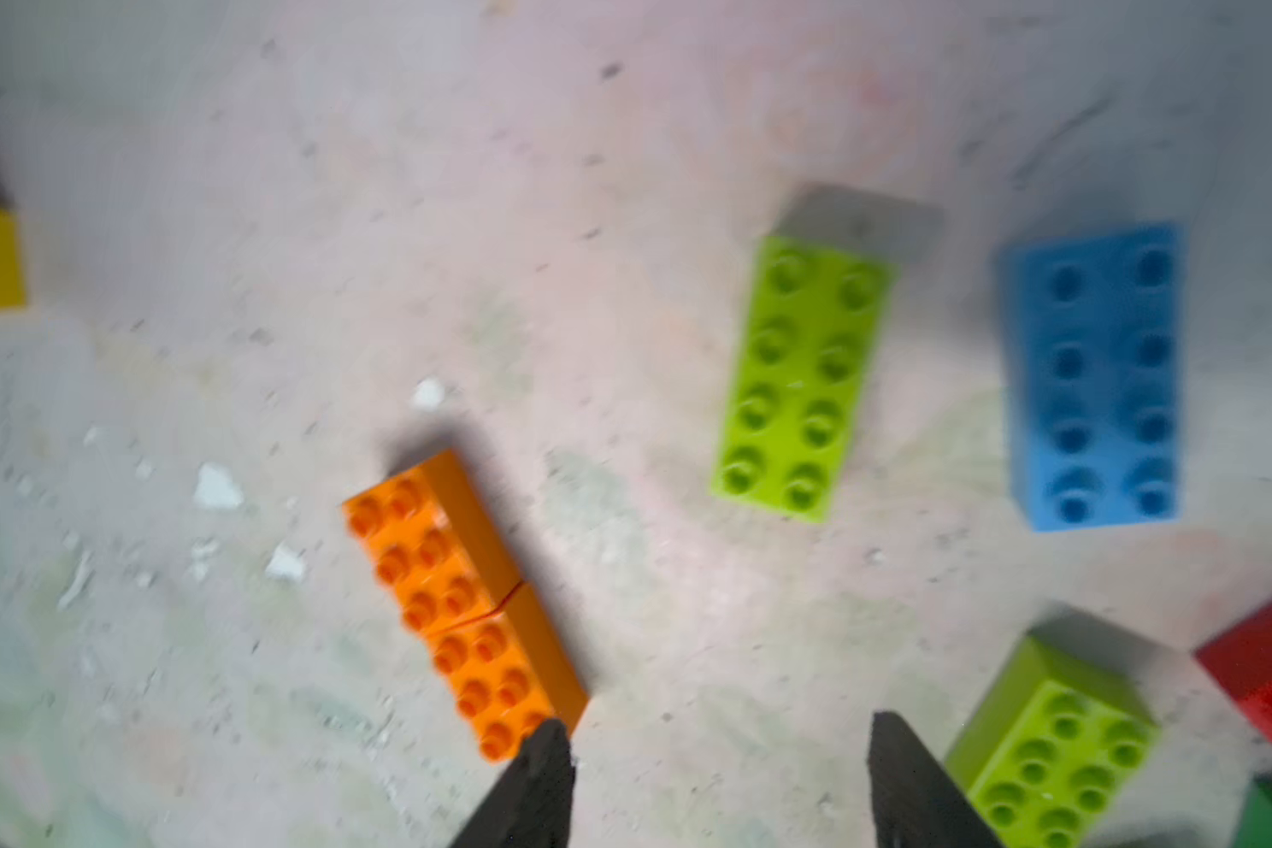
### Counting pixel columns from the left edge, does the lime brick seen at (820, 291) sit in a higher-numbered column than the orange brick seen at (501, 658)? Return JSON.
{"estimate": "yes"}

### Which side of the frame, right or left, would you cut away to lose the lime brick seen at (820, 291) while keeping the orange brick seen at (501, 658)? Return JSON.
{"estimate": "right"}

